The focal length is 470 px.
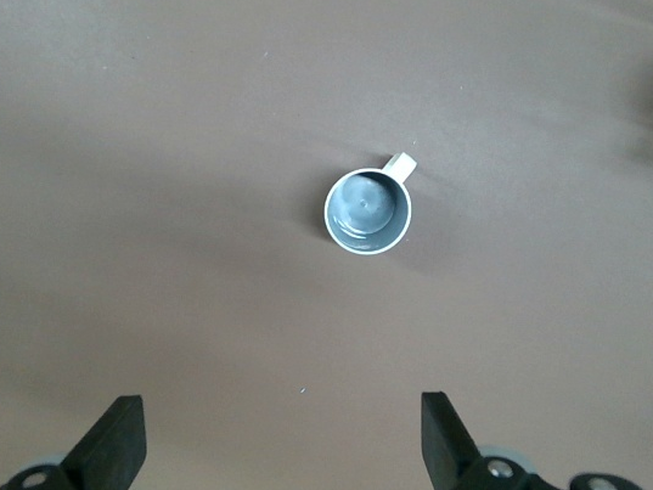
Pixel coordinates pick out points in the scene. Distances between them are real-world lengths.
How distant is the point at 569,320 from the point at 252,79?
461mm

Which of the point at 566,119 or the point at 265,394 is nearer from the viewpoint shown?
the point at 566,119

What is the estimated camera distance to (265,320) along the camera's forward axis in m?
0.571

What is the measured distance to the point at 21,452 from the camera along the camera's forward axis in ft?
2.025

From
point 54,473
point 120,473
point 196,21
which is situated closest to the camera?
point 54,473

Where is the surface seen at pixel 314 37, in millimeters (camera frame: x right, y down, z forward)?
(-14, -231, 513)

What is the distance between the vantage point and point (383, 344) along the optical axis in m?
0.571

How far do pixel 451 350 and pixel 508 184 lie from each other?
0.206m

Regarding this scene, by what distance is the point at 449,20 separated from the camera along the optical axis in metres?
0.505

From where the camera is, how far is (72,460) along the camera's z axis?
0.115 m

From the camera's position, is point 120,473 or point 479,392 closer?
point 120,473

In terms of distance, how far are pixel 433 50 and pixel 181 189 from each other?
326 millimetres

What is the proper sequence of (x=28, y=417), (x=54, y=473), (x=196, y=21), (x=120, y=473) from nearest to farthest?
1. (x=54, y=473)
2. (x=120, y=473)
3. (x=196, y=21)
4. (x=28, y=417)

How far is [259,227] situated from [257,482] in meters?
0.330

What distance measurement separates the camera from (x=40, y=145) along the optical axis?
545 millimetres

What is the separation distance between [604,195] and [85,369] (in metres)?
0.657

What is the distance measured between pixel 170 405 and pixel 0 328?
23.8 centimetres

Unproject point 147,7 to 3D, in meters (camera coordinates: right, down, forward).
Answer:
(-0.201, -0.267, 0.513)

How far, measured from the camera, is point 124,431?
0.135 meters

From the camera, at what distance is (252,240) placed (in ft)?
1.821

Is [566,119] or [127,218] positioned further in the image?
[127,218]

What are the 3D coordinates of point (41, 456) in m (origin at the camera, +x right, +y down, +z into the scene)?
(-0.375, 0.279, 0.616)

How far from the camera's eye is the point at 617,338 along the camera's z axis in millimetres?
559
